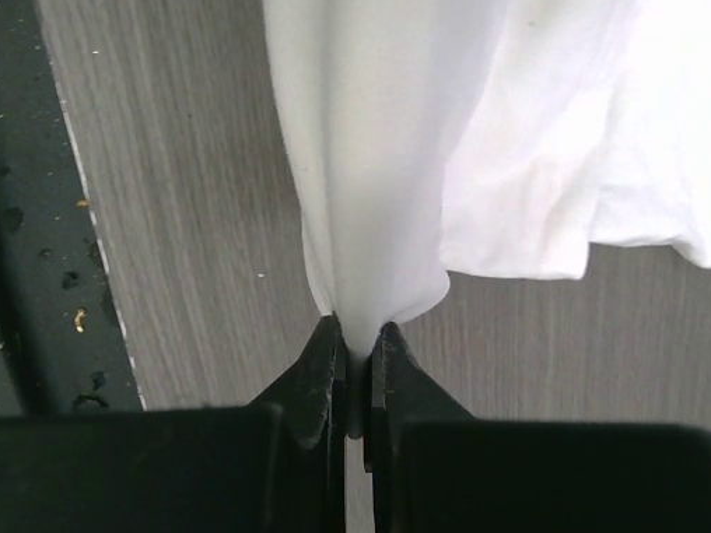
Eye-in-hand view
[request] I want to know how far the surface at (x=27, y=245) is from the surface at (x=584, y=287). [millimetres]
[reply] roughly 250 mm
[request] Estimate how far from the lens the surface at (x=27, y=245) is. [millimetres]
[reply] roughly 210 mm
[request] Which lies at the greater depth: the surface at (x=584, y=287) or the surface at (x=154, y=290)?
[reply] the surface at (x=584, y=287)
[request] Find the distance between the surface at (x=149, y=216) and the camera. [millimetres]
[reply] roughly 211 mm
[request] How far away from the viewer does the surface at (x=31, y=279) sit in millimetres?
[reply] roughly 213 mm
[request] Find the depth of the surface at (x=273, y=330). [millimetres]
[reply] roughly 239 mm
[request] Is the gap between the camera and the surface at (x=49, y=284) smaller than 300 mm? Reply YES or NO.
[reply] YES
